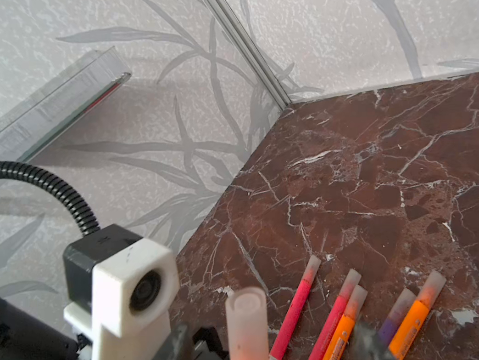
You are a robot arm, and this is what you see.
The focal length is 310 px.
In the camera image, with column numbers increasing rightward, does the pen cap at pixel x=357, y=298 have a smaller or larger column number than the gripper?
larger
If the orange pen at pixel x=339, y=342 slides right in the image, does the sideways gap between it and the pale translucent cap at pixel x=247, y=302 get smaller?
no
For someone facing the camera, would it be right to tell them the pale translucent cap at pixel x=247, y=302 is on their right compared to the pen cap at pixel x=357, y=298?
yes
